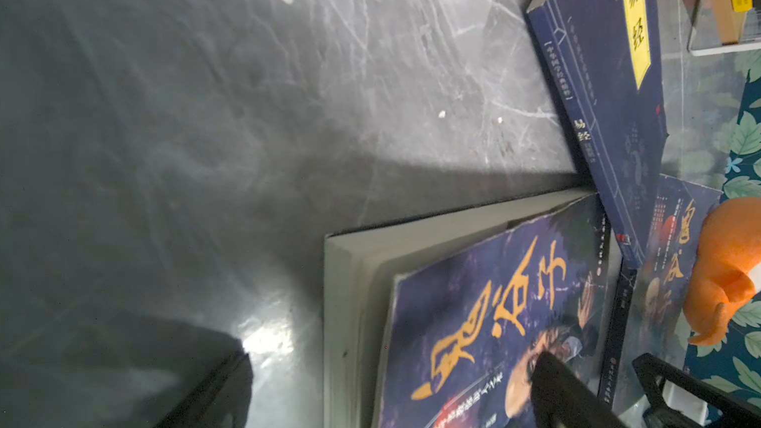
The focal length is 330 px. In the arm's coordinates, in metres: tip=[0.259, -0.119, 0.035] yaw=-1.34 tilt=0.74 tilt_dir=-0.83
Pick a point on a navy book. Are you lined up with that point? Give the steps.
Navy book: pixel (590, 13)
Going straight down, the gripper lands at: (390, 374)
Offset right in the image ≈ 0.146 m
Offset up in the image ≈ 0.121 m
Image right, in the arm's axes = (cos(yaw), sin(yaw)) = (cos(-1.34), sin(-1.34)) = (0.229, -0.973)
Image up, in the arm's axes = (-sin(yaw), cos(yaw)) = (0.973, 0.229)
Move = offset right · image right + offset up · image up = 0.146 · (0.229, -0.973) + 0.121 · (0.973, 0.229) = (0.151, -0.114) m
Target = tip + move = (0.259, -0.119) + (0.151, -0.114) = (0.410, -0.233) m
Length of the move = √(0.151² + (-0.114)²) = 0.189 m
Lined up (within 0.02 m)? 0.189 ≥ 0.02, so no
